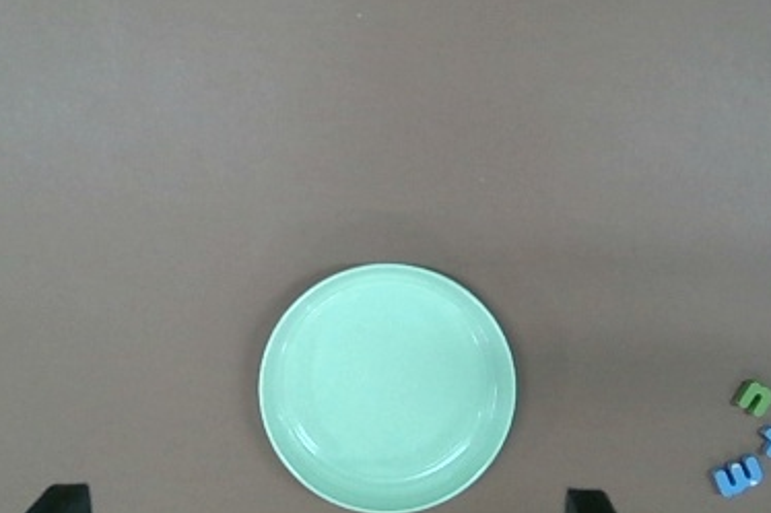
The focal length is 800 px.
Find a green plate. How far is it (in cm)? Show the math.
Position in the image: (386, 365)
Endpoints: (260, 389), (514, 389)
Apparent size = 514 − 260 = 254 px
Actual size ≈ 19.9 cm
Depth = focal length × actual size ÷ apparent size = 800 × 19.9 ÷ 254 = 62.7 cm
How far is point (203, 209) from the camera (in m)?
0.63
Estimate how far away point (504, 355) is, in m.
0.62
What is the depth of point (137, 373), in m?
0.64
